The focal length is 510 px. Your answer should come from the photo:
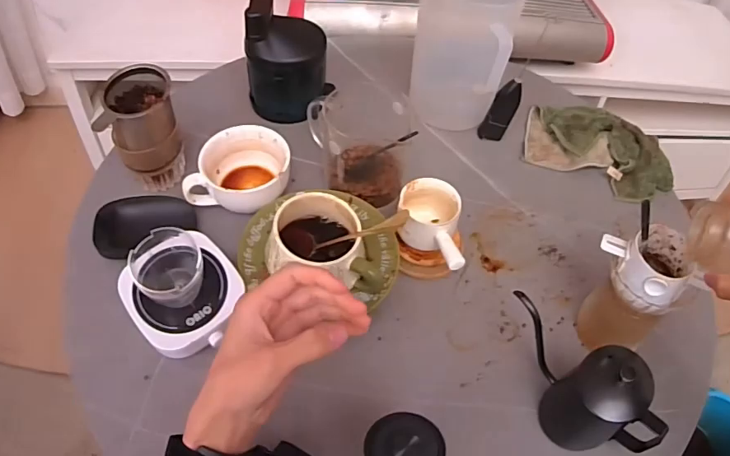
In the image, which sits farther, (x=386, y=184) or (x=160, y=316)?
(x=386, y=184)

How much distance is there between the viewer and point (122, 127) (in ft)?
1.625

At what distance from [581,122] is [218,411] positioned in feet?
1.919

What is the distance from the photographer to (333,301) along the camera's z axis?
36.7 centimetres

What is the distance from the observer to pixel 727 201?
12.69 inches

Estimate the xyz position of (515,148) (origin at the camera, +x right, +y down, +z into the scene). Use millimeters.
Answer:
(203, -106, 660)

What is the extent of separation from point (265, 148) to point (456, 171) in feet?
0.787

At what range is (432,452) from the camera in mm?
322

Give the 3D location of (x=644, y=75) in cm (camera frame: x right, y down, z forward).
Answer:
(61.9, -32.6, 96.9)

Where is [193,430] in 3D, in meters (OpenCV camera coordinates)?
(-0.124, 0.147, 0.327)

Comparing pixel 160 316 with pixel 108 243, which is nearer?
pixel 160 316

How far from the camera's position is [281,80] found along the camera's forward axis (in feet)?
2.038

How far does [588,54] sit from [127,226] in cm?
84.1

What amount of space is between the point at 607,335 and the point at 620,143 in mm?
307

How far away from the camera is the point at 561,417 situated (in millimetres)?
412

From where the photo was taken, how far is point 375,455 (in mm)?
322

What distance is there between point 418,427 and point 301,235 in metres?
0.257

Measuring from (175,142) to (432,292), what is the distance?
333mm

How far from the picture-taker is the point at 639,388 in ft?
1.207

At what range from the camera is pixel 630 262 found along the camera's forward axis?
15.69 inches
